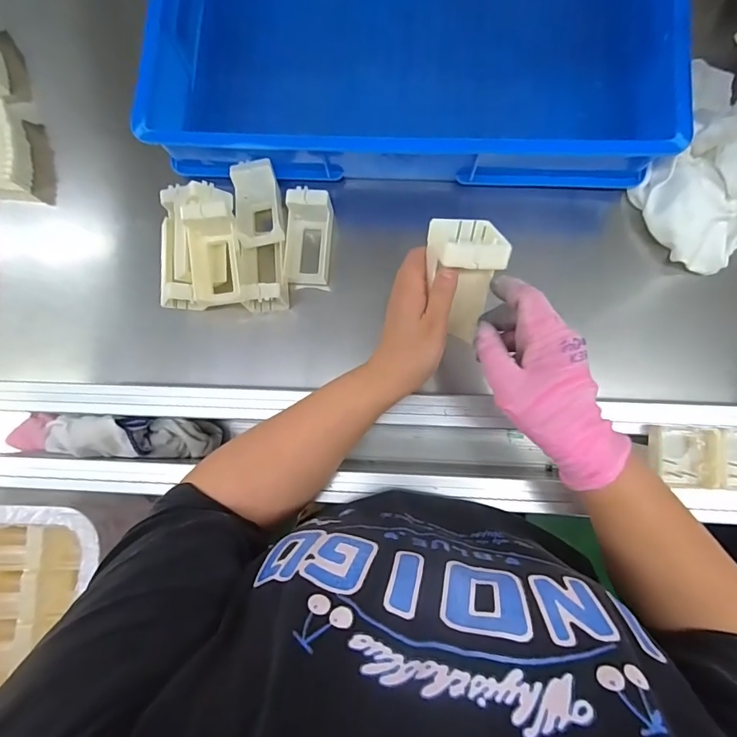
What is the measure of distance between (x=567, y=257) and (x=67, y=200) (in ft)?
5.697

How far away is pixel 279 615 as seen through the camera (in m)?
0.230

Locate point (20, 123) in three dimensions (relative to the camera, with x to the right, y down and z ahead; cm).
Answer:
(-47.3, -33.2, 61.6)

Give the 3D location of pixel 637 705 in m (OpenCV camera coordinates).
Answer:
(0.121, 0.152, 0.205)

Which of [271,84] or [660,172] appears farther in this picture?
[271,84]

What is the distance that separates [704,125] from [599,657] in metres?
0.568

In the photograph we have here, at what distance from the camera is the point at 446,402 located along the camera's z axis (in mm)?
426

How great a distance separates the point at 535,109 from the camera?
615 mm

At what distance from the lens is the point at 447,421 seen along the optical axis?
42.7 cm

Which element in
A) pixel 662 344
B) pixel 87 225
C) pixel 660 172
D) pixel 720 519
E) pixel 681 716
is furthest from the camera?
pixel 87 225

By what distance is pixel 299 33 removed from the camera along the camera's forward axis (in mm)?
622

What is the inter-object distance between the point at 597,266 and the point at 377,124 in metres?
0.360

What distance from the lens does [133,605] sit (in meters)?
0.225

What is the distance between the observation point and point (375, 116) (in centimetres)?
63.1

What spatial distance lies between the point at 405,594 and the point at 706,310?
568 mm

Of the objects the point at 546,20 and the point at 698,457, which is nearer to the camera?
the point at 698,457

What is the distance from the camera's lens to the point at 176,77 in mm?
571

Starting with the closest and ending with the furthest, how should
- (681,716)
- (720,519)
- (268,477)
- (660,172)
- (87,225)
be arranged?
(681,716) → (268,477) → (720,519) → (660,172) → (87,225)

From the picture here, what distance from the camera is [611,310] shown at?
62.5 centimetres

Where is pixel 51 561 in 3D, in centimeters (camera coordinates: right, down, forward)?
(-35.4, 21.6, 50.7)

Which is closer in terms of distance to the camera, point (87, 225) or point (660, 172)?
point (660, 172)

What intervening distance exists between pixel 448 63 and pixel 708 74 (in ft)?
1.078

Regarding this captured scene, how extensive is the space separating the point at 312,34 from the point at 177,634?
71.5 cm
